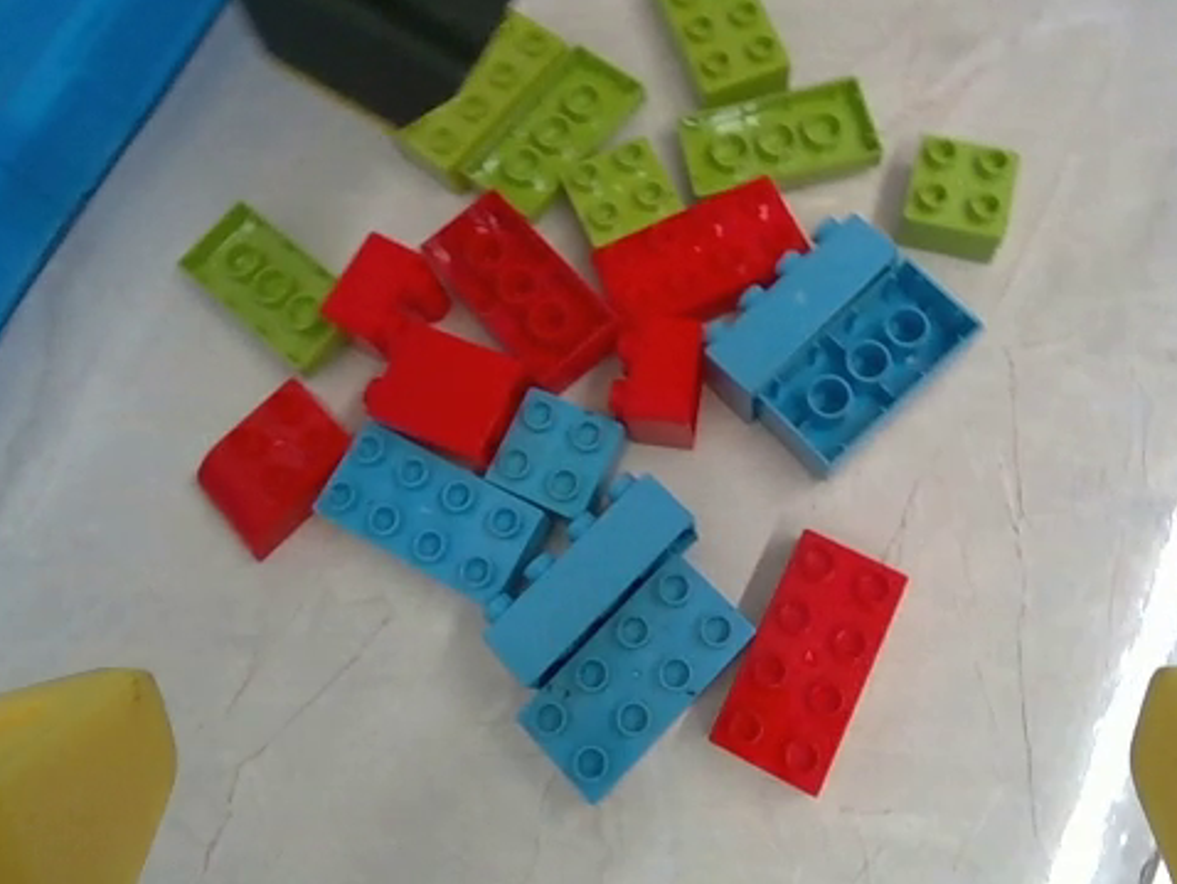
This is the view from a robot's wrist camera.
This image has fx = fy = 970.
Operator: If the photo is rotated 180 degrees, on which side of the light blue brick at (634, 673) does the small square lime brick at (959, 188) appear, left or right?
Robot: Left
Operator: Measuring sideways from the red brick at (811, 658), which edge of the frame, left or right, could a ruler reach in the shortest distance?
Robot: Right
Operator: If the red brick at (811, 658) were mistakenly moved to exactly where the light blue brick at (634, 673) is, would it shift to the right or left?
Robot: Left
